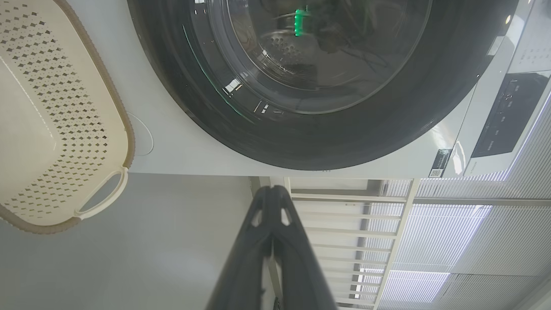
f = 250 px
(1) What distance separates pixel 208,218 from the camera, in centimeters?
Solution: Approximately 103.5 centimeters
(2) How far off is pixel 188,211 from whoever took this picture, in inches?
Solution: Approximately 34.9 inches
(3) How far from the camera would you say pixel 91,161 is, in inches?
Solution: Approximately 16.7 inches
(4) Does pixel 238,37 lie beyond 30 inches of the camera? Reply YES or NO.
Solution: NO
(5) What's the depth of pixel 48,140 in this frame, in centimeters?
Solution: Approximately 42.0 centimeters
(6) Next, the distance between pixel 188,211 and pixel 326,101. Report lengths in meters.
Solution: Approximately 0.693 meters
